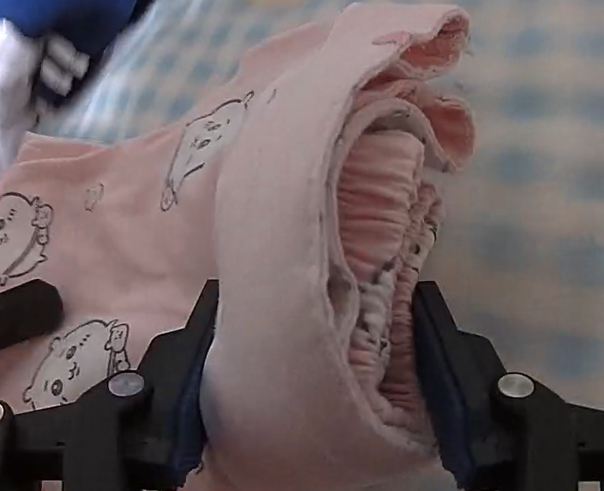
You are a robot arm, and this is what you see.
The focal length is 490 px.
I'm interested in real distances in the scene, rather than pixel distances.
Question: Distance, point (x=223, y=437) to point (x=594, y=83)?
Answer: roughly 15.7 cm

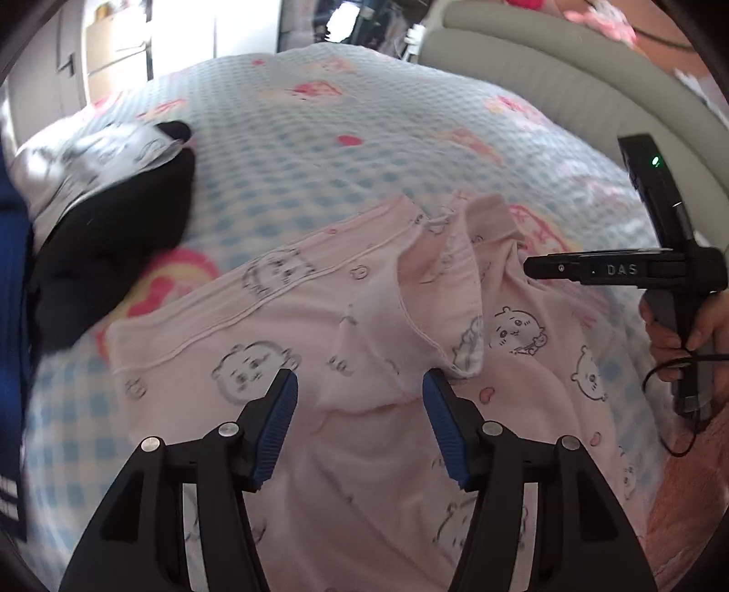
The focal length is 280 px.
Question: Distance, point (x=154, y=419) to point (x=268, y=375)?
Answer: roughly 7.1 cm

